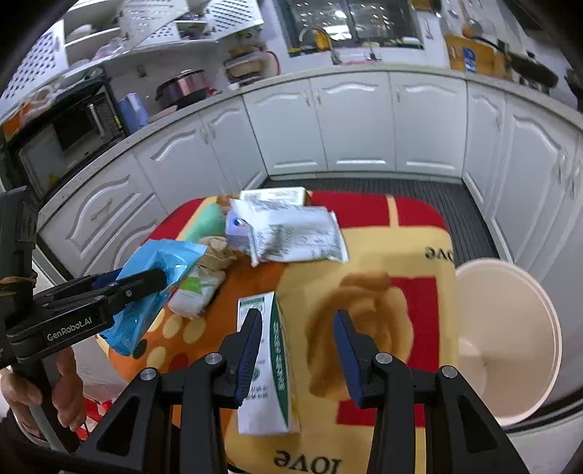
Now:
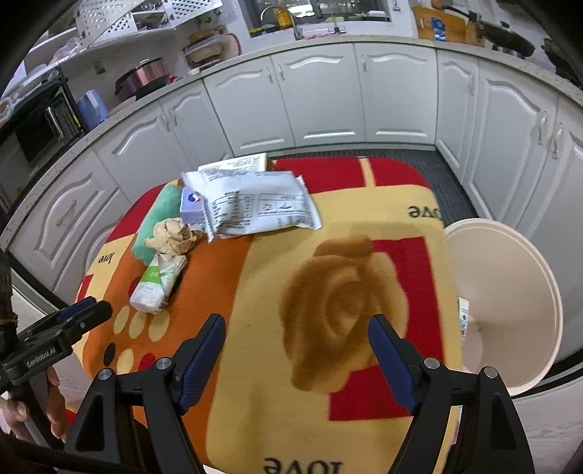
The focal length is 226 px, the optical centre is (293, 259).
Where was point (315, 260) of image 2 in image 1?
[339, 289]
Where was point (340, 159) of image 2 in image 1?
[370, 197]
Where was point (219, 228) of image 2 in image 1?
[263, 255]
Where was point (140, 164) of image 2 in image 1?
[177, 173]
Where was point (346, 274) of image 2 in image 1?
[364, 304]
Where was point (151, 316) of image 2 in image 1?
[187, 321]
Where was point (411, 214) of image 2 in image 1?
[427, 255]
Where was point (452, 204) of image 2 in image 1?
[473, 240]
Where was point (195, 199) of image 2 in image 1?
[240, 224]
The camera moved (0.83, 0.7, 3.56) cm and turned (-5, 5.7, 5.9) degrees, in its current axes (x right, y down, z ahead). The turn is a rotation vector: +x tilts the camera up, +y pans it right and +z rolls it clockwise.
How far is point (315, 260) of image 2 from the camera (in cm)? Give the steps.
Match in image 1: (339, 289)
Lens distortion: small
Without the rotation = (339, 289) rotated by (5, -5.7, -5.9) degrees = (318, 265)
Disparity in y = 265 - 260 = 5 px, too small to triangulate
Depth by eye ≈ 20.8 cm
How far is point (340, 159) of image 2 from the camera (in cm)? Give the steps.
Match in image 1: (370, 197)
Lens distortion: too large to triangulate
Depth by eye ≈ 30.6 cm
